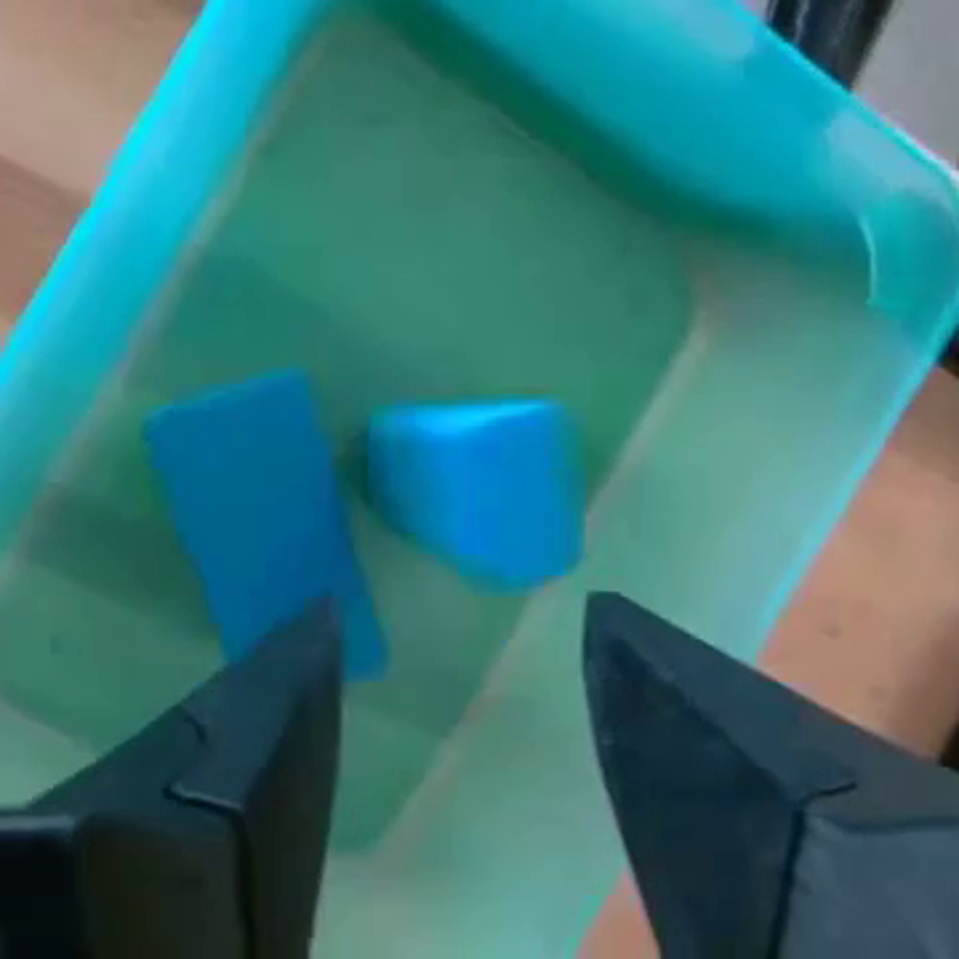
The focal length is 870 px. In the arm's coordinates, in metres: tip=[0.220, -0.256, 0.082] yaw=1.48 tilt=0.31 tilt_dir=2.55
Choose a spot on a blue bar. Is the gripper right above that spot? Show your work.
Blue bar: pixel (267, 534)
Where the gripper would land: (370, 528)
Error right in the image ≈ -0.024 m
Error up in the image ≈ 0.004 m
Image right, in the arm's axes = (cos(yaw), sin(yaw)) = (cos(1.48), sin(1.48)) = (0.091, 0.996)
Image up, in the arm's axes = (-sin(yaw), cos(yaw)) = (-0.996, 0.091)
Move = error right × image right + error up × image up = -0.024 × (0.091, 0.996) + 0.004 × (-0.996, 0.091) = (-0.006, -0.024) m
New position = tip + move = (0.220, -0.256) + (-0.006, -0.024) = (0.214, -0.280) m
Length of the move = √((-0.006)² + (-0.024)²) = 0.025 m
Lined up (within 0.02 m)? 0.025 ≥ 0.02, so no
